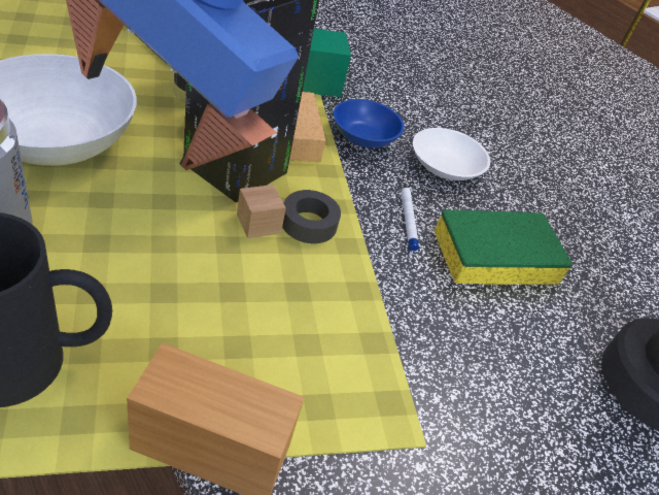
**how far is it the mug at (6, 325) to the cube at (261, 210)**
About 0.244 meters.

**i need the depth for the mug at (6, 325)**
About 0.372 meters.

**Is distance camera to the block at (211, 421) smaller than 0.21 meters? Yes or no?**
No.

